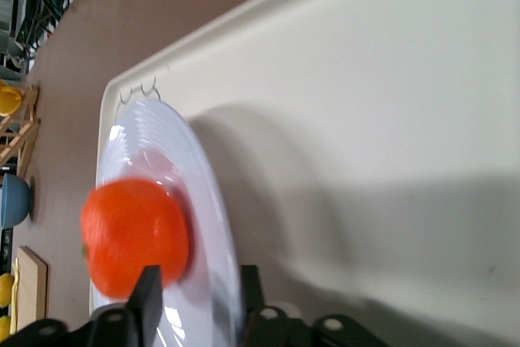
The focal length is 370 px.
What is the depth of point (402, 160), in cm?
13.0
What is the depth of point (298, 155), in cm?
17.3
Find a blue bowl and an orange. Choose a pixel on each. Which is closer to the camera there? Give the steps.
Blue bowl: at (16, 194), depth ≈ 83.9 cm
Orange: at (134, 228), depth ≈ 19.6 cm
Depths: 19.6 < 83.9
Closer: orange
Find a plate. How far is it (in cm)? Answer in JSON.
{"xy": [153, 145], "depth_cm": 22.6}
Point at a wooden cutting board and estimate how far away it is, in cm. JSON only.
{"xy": [32, 267], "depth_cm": 70.9}
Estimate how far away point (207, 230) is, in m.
0.17
